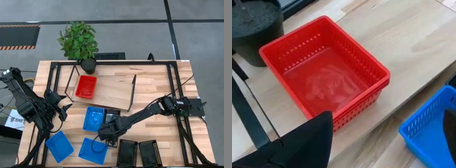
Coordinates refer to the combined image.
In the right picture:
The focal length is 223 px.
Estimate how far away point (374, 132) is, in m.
0.364
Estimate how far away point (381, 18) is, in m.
0.458
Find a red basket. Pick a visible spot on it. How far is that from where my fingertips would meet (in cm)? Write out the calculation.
Where the fingertips would meet: pixel (388, 120), depth ≈ 11.0 cm
Red basket: pixel (324, 68), depth ≈ 35.7 cm
Forward = object depth - fingertip depth = 35.7 - 11.0 = 24.7 cm
Right of the fingertips ≈ -8.0 cm
Down from the fingertips ≈ -4.0 cm
Straight-line distance = √(forward² + right² + down²) = √(24.7² + (-8.0)² + (-4.0)²) = 26.3 cm
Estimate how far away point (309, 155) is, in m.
0.075
